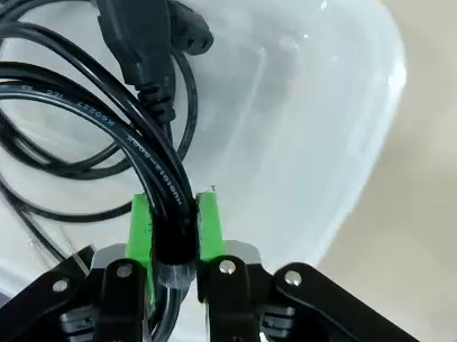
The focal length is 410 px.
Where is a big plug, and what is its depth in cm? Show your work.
Location: (134, 24)
Opposite edges: (110, 49), (170, 35)
Span in the image = √((170 - 110)² + (49 - 35)²) = 62 px
Actual span ≈ 2.0 cm
Depth = focal length · actual span / span in the image = 410 · 2.0 / 62 = 13.2 cm
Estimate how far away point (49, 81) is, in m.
0.13
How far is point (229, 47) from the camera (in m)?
0.26
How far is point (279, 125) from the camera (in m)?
0.27
